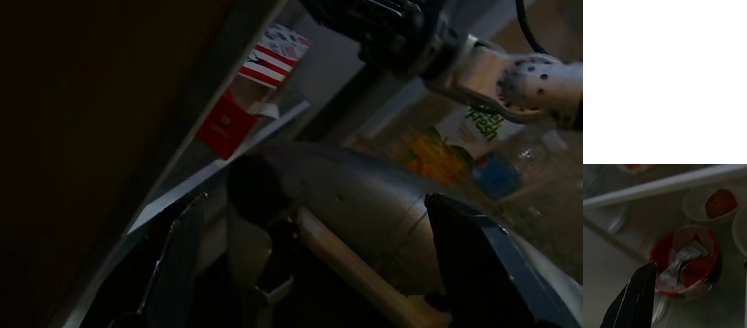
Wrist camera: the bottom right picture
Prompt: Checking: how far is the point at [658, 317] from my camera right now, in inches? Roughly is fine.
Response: About 15 inches from the camera.

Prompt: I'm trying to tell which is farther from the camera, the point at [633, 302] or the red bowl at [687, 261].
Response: My answer is the red bowl at [687, 261].

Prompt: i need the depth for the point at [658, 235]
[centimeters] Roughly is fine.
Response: 40 centimeters from the camera.

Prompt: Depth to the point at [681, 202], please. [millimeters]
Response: Roughly 448 millimeters.

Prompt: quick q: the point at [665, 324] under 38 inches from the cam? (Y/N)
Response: Y

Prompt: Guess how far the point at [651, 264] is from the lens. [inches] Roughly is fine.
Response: Roughly 4 inches from the viewpoint.

